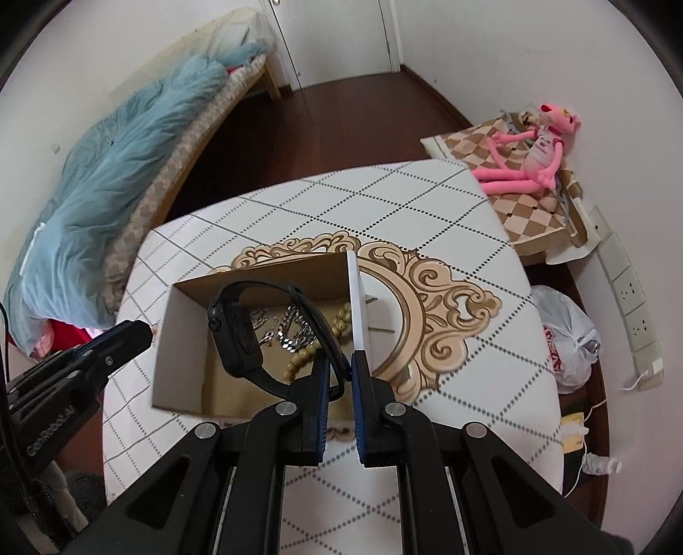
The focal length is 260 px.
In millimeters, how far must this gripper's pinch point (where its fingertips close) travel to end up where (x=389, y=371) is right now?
97

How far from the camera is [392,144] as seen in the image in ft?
3.520

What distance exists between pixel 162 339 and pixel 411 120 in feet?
4.793

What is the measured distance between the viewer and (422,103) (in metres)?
1.255

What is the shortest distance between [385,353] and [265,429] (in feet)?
0.544

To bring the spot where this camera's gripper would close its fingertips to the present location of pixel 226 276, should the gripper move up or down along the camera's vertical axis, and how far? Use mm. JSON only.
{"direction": "up", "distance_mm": 48}

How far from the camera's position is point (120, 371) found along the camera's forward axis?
0.881 ft

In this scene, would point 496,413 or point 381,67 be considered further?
point 381,67

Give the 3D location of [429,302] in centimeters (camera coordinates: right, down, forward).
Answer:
(8.3, 1.2, 23.2)

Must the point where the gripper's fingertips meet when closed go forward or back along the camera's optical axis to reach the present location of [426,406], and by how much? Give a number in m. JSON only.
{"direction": "forward", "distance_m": 0.061}

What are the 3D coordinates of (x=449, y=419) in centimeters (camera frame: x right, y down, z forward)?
(8.8, 10.5, 18.0)

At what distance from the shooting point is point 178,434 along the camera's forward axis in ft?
0.704

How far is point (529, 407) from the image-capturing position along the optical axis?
0.165 m

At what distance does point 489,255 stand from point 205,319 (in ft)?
1.012

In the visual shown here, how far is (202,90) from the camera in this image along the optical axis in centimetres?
68.3

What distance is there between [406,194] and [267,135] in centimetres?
145.9

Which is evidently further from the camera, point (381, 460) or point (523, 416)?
point (523, 416)

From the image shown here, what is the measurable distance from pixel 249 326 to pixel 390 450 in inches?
3.61

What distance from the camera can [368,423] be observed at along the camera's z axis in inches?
2.86

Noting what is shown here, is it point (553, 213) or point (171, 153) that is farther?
point (171, 153)

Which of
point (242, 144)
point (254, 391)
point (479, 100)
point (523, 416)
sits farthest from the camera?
point (242, 144)

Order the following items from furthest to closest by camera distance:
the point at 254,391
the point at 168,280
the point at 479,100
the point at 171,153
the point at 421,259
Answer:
the point at 479,100 > the point at 171,153 > the point at 168,280 > the point at 421,259 > the point at 254,391

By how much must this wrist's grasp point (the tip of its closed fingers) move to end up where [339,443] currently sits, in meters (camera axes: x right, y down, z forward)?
(-0.001, 0.090, 0.061)

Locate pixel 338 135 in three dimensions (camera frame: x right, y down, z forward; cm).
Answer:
(-0.4, -79.4, 119.3)

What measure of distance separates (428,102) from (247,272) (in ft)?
5.482

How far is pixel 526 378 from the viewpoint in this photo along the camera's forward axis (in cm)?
17.7

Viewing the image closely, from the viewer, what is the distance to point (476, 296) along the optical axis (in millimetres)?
223
